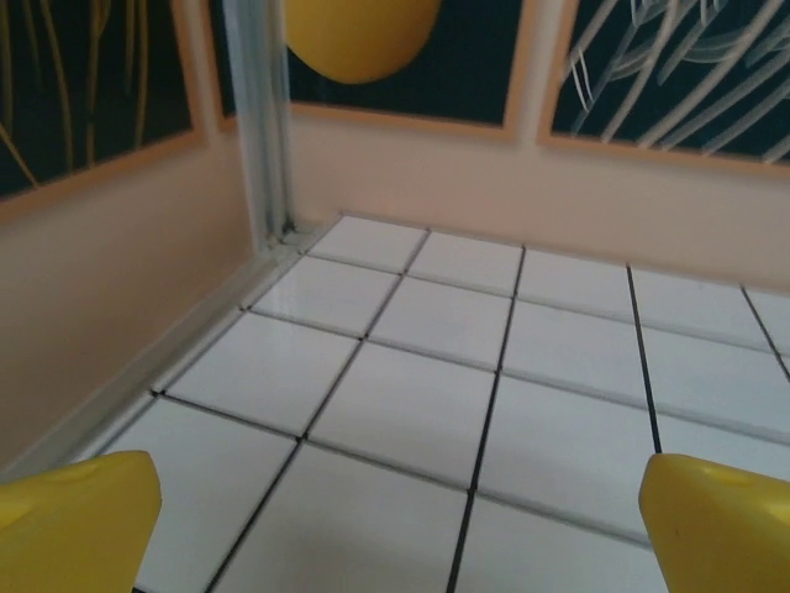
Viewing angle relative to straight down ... 57°
